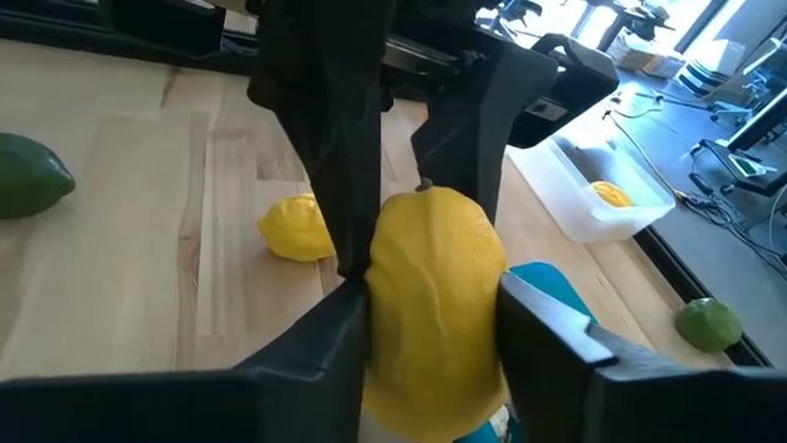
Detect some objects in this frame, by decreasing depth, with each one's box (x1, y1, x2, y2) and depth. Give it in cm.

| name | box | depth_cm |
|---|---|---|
| cardboard box | [643, 52, 686, 79] | 431.9 |
| white plastic bin | [508, 138, 675, 242] | 45.9 |
| green avocado | [675, 298, 743, 353] | 38.4 |
| teal object | [455, 262, 598, 443] | 31.1 |
| green avocado | [0, 133, 75, 219] | 25.5 |

